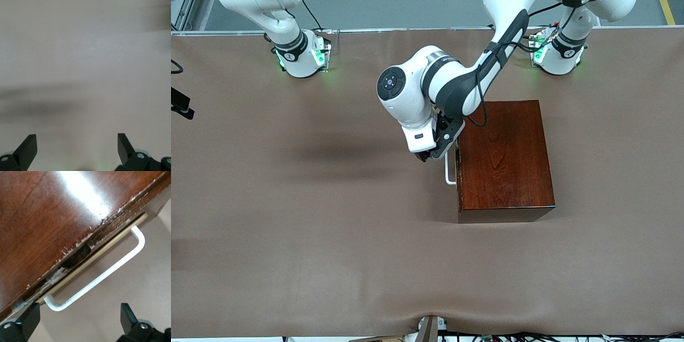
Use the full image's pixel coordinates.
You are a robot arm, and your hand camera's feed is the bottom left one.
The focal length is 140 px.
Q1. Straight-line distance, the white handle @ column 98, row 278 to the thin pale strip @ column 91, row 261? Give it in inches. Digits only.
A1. 1.0

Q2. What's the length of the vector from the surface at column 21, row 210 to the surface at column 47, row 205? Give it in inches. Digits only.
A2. 1.3

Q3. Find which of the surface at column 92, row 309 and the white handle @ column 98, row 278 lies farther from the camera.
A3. surface at column 92, row 309

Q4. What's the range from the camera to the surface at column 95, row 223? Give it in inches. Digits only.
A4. 5.4

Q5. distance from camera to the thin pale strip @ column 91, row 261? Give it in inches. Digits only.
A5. 7.2

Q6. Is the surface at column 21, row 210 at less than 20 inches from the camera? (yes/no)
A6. Yes.

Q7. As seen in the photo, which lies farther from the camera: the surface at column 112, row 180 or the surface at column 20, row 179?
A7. surface at column 20, row 179

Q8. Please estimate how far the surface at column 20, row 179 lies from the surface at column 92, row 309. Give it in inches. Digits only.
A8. 11.7

